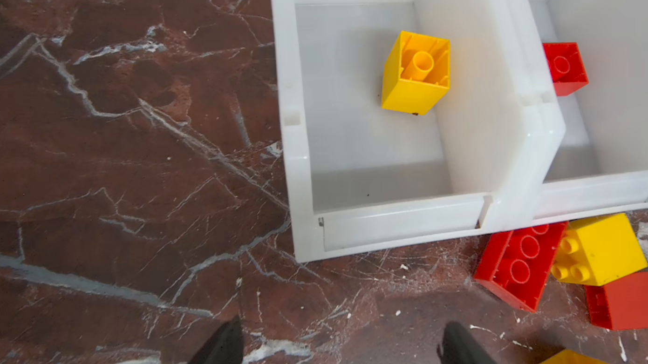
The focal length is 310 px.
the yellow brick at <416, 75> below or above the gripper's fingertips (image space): above
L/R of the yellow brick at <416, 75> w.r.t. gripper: right
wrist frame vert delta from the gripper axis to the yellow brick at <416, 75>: up 4.6 cm
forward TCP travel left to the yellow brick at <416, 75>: 12.9 cm
